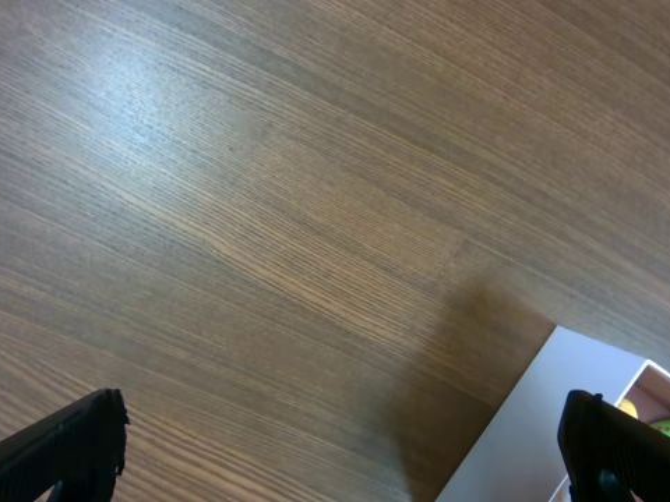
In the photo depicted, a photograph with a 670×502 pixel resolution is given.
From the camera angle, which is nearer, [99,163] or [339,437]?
[99,163]

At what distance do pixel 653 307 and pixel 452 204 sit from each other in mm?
190

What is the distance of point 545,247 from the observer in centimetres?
34.8

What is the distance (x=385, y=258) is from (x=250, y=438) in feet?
0.543

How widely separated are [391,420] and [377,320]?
78mm

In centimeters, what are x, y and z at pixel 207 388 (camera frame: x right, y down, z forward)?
(-9.2, 9.9, 32.9)

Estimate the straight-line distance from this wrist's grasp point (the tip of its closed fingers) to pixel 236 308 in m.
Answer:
0.244

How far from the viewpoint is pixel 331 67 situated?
328mm

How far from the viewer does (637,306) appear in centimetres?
35.8

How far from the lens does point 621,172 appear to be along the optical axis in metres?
0.352

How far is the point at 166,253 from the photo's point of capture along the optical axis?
0.322 m

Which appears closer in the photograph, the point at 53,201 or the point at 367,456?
the point at 53,201

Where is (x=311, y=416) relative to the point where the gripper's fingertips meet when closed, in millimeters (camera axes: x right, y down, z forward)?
(-18, 89, 241)

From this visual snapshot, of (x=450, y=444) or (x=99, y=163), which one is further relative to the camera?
(x=450, y=444)

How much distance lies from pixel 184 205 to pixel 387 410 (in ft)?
0.695

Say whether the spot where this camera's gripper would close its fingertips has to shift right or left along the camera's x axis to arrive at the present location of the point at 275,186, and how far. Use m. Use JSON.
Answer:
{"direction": "left", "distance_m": 0.044}

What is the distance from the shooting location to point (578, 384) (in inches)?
11.44

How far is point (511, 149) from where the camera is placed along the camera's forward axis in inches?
13.50

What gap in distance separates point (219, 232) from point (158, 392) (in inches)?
4.84

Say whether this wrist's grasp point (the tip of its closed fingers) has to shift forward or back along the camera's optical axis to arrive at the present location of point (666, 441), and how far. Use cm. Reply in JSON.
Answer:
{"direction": "back", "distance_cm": 2.7}

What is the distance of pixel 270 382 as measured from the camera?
33.3 cm

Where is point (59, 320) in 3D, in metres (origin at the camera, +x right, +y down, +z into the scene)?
(-0.192, 0.048, 0.317)

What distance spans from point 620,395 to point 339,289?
18.8 cm

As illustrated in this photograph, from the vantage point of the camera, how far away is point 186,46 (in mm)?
318

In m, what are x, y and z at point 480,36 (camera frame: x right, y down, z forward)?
(0.110, -0.161, 0.337)
